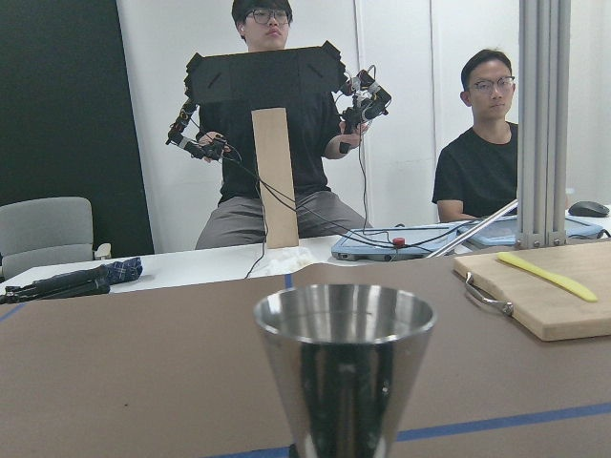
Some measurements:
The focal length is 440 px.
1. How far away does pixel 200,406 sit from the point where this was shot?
about 36.1 cm
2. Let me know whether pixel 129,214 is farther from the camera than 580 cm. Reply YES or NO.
NO
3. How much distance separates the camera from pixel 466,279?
about 55.9 cm
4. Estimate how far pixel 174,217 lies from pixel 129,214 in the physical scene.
about 24.3 cm
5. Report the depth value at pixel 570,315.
about 41.7 cm
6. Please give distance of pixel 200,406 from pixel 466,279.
about 35.9 cm
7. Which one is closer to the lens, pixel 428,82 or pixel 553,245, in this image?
pixel 553,245
